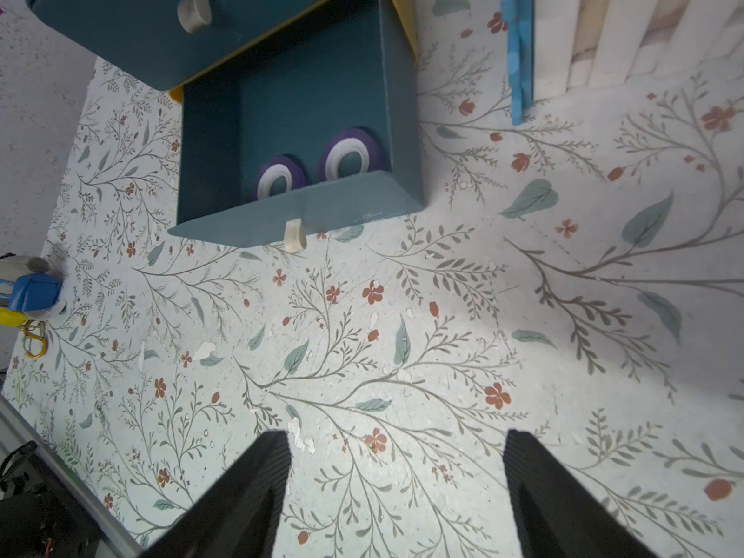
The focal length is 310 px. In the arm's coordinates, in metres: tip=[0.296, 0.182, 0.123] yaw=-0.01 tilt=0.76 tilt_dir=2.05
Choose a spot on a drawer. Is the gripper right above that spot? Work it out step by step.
Drawer: at (339, 203)
Going straight down, the gripper lands at: (470, 393)
Offset right in the image ≈ -0.071 m
Offset up in the image ≈ 0.111 m
Image right, in the arm's axes = (cos(yaw), sin(yaw)) = (cos(-0.01), sin(-0.01)) = (1.000, -0.010)
Image up, in the arm's axes = (-sin(yaw), cos(yaw)) = (0.010, 1.000)
Move = offset right · image right + offset up · image up = -0.071 · (1.000, -0.010) + 0.111 · (0.010, 1.000) = (-0.070, 0.112) m
Target = tip + move = (0.296, 0.182) + (-0.070, 0.112) = (0.226, 0.294) m
Length of the move = √((-0.070)² + 0.112²) = 0.132 m
Lined up (within 0.02 m)? 0.132 ≥ 0.02, so no
